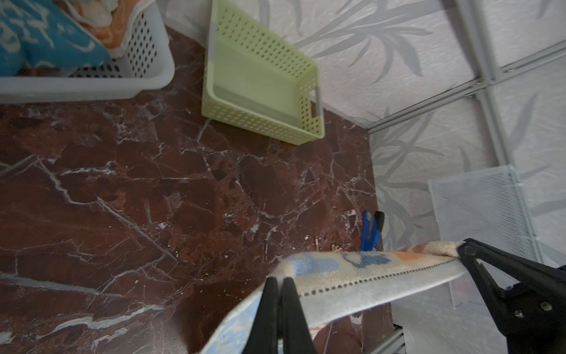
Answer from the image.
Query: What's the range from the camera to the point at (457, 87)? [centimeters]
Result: Maybe 65.3 centimeters.
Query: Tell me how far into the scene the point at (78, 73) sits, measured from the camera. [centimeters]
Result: Its depth is about 28.8 centimeters.
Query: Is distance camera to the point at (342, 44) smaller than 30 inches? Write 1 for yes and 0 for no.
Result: 1
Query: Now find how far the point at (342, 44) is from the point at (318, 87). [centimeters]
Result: roughly 10.6 centimeters
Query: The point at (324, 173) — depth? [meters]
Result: It's 0.611 meters away.
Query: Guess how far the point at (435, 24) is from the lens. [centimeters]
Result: 45.6 centimeters, roughly.
